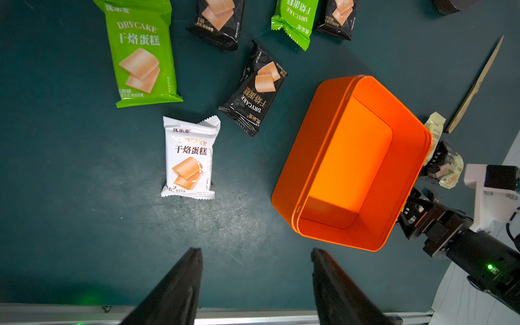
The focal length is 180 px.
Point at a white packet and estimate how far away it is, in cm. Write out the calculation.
Location: (190, 138)
Edge pixels: (189, 197), (191, 123)
Apparent size = sqrt((191 - 189)^2 + (197 - 123)^2) = 74 px
True size: about 7.3 cm
Depth = focal length * true size / apparent size = 180 * 7.3 / 74 = 17.8 cm
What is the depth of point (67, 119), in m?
0.153
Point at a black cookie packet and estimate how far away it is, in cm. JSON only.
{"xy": [336, 22], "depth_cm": 21.0}
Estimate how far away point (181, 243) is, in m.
0.215
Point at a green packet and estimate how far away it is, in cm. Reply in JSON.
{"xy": [295, 12], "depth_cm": 19.0}
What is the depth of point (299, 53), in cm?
21.6
